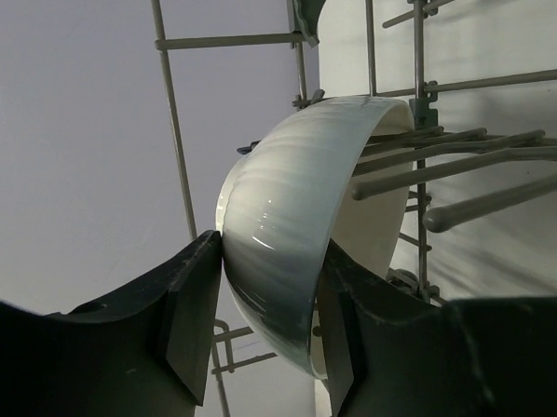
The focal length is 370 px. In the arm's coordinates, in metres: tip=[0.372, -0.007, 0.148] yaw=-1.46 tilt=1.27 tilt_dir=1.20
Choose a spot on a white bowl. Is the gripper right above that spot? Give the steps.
White bowl: at (284, 203)
Going straight down, the gripper lands at: (511, 192)
Error right in the picture ~ 0.023 m, ignoring height (the point only appears left of the landing spot because of the viewpoint)
Error up in the picture ~ 0.026 m, ignoring height (the point only appears below the landing spot because of the viewpoint)
Picture right, in the arm's axes = (cos(yaw), sin(yaw)) = (cos(-1.46), sin(-1.46)) = (0.111, -0.994)
Picture up, in the arm's axes = (-sin(yaw), cos(yaw)) = (0.994, 0.111)
Move = error right * picture right + error up * picture up = 0.023 * (0.111, -0.994) + 0.026 * (0.994, 0.111) = (0.028, -0.020) m
Goal = tip + move = (0.372, -0.007) + (0.028, -0.020) = (0.400, -0.027) m
Distance to move = sqrt(0.028**2 + (-0.020)**2) = 0.034 m
Lined up (within 0.02 m)? 0.034 >= 0.02, so no
